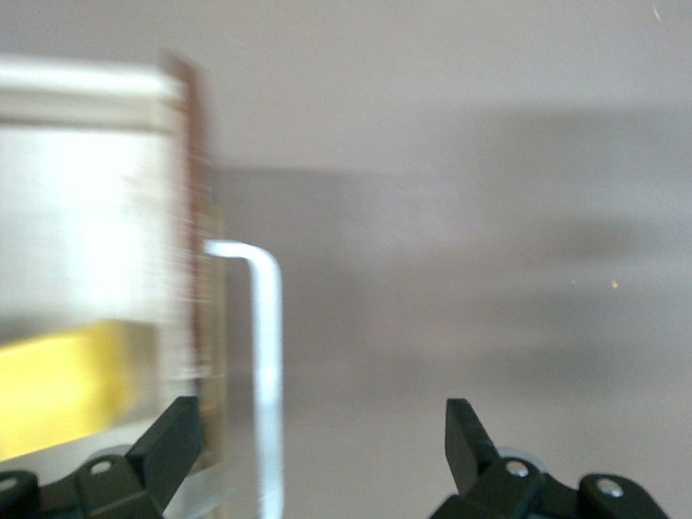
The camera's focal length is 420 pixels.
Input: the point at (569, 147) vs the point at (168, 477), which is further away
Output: point at (569, 147)
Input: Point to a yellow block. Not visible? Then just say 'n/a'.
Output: (66, 390)
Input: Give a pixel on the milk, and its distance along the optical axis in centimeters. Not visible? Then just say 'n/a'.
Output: n/a
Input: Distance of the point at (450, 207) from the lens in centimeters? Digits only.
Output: 39.2
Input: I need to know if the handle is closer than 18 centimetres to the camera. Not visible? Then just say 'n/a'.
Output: No
